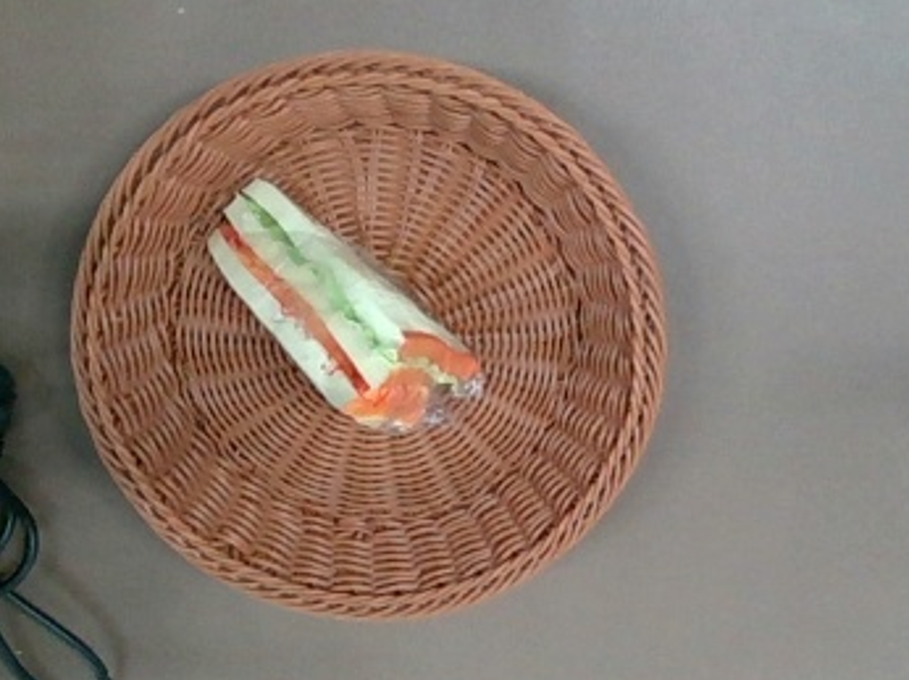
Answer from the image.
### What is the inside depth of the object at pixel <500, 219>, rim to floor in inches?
Approx. 1.7 inches.

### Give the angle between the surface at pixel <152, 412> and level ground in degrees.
Approx. 57 degrees.

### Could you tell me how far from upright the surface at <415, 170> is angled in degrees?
Approx. 82 degrees.

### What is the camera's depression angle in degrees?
Approx. 75 degrees.

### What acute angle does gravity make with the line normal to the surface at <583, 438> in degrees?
Approx. 54 degrees.

